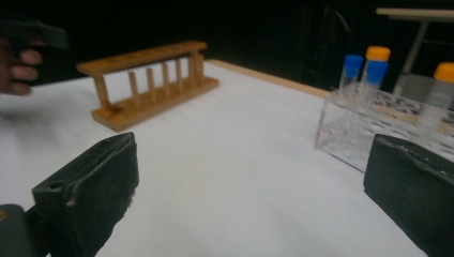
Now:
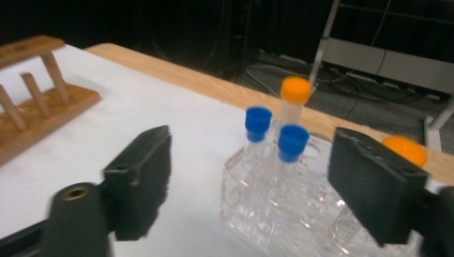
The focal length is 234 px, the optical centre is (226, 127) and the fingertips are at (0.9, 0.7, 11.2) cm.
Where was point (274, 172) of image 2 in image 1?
[366, 96]
